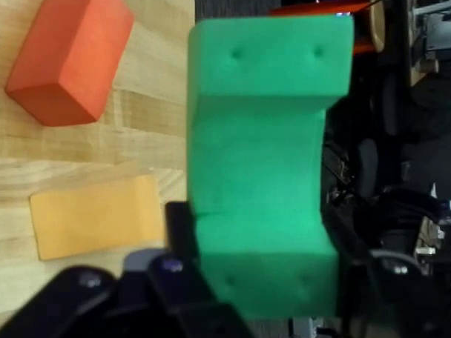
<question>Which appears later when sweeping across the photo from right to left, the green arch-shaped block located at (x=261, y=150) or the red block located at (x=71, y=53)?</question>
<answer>the red block</answer>
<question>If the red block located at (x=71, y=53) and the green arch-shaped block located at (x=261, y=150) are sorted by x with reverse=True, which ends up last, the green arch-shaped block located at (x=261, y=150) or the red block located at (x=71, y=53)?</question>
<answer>the red block</answer>
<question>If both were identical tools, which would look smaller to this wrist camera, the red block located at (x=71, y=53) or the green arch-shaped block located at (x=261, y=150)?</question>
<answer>the red block</answer>
